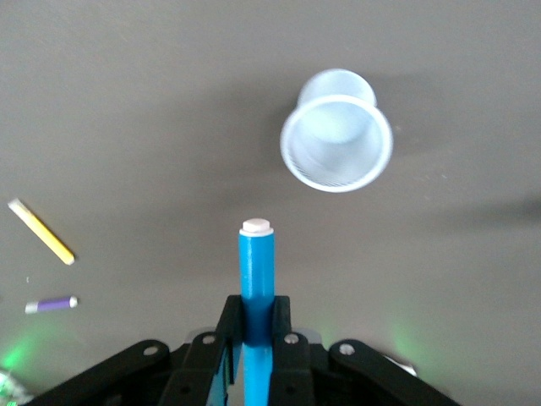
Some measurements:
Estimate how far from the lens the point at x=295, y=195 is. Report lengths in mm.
431 millimeters
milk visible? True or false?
False
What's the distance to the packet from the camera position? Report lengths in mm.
I don't see any packet in this image.
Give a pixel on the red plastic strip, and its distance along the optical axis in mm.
I'd need a view that shows the red plastic strip, and this one doesn't.
